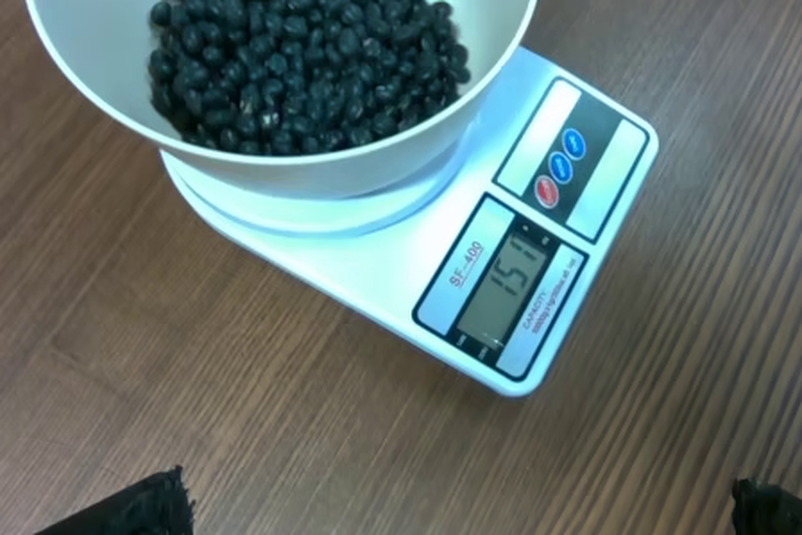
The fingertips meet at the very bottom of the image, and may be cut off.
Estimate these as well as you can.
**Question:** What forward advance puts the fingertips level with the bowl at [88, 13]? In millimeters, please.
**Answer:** 148 mm

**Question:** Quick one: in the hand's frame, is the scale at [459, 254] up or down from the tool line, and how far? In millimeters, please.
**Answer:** 20 mm down

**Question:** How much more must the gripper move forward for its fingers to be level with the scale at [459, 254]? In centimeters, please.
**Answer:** 17 cm

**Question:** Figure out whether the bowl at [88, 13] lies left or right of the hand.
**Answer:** left

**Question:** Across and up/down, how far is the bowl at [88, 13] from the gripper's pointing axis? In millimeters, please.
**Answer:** 131 mm left, 75 mm up

